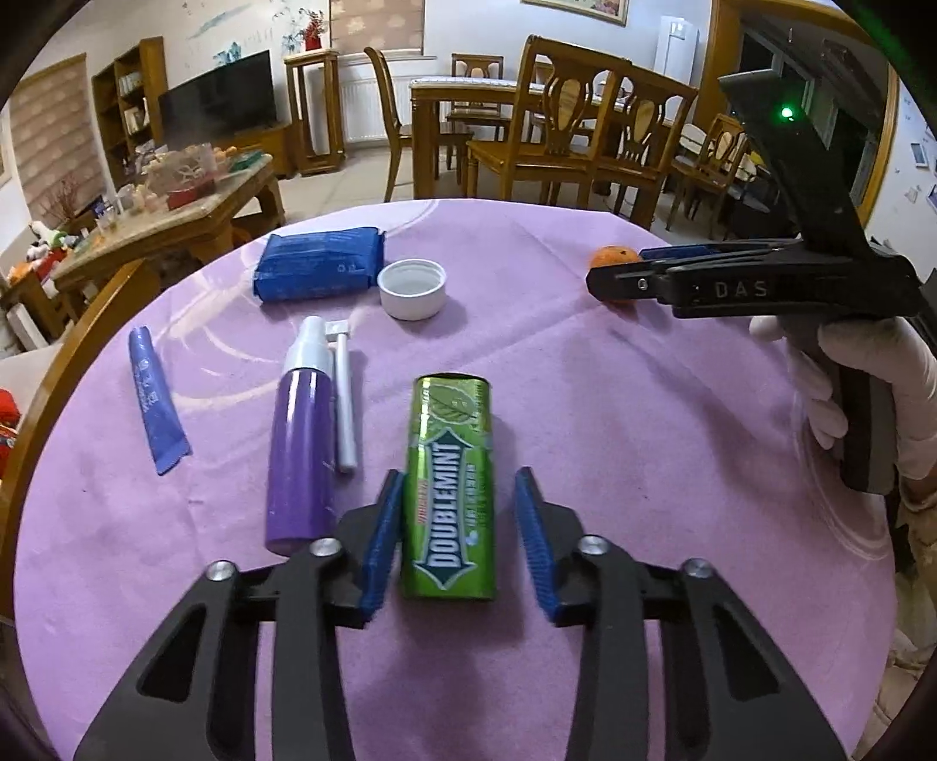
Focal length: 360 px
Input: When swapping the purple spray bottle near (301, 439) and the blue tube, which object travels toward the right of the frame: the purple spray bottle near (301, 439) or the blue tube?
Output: the blue tube
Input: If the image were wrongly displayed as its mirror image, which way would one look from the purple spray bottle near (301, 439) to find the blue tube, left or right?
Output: right
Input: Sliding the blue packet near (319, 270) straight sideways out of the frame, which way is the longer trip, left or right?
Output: right
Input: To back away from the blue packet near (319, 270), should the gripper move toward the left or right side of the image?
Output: right
